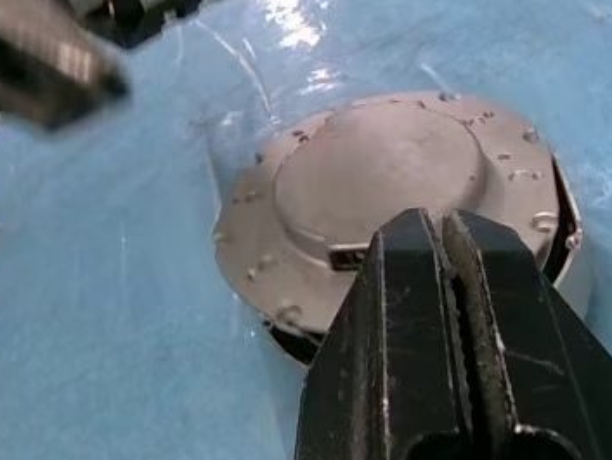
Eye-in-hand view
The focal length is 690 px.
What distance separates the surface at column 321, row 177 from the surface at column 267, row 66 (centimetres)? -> Around 16.3cm.
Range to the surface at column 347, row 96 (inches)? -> I'd estimate 11.2in.
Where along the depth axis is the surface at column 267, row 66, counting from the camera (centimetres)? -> Somewhere near 32.5cm.
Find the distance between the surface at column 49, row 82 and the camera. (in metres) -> The surface at column 49, row 82 sits about 0.088m away.
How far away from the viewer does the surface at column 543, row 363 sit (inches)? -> About 2.5in.
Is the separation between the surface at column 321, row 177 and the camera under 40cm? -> yes
